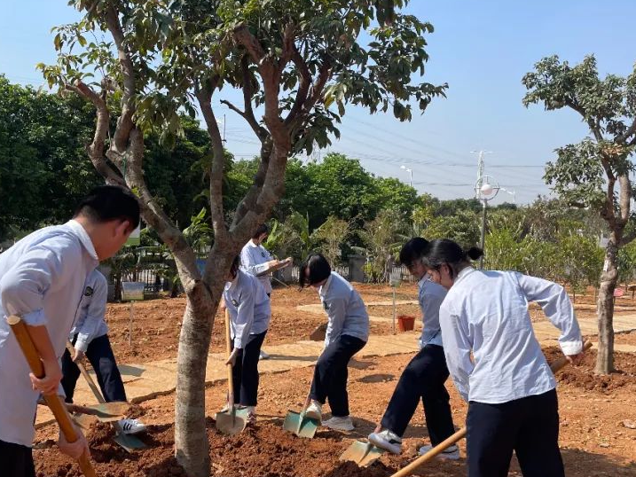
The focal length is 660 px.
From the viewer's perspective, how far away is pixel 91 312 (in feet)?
17.0

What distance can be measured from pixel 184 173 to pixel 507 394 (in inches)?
808

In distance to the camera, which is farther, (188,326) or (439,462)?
(439,462)

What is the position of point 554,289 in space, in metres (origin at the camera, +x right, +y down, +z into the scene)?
(1.22, 0.27, 3.46)

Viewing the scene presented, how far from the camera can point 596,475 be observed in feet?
15.1

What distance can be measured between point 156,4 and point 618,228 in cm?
631

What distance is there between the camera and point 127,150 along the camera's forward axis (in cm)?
400

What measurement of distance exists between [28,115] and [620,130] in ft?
60.1

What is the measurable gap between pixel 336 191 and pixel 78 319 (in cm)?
2758

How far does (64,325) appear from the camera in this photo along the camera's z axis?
2.41m

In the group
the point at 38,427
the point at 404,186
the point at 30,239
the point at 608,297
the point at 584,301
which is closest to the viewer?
the point at 30,239

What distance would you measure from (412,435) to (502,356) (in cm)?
253

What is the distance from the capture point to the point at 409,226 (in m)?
29.4

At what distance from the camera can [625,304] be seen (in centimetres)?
2153

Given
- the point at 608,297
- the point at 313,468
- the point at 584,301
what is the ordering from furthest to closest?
the point at 584,301
the point at 608,297
the point at 313,468

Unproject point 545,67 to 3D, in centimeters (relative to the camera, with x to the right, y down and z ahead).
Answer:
(274, -206, 825)

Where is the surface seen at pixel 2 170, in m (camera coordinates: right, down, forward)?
(-8.64, -1.85, 17.98)

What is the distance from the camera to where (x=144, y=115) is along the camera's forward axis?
360 centimetres

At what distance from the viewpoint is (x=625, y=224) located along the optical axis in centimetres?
798

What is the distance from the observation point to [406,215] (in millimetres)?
32398

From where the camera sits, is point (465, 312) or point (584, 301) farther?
point (584, 301)

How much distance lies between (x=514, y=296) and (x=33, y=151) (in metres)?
18.8

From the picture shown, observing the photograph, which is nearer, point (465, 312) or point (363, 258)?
point (465, 312)
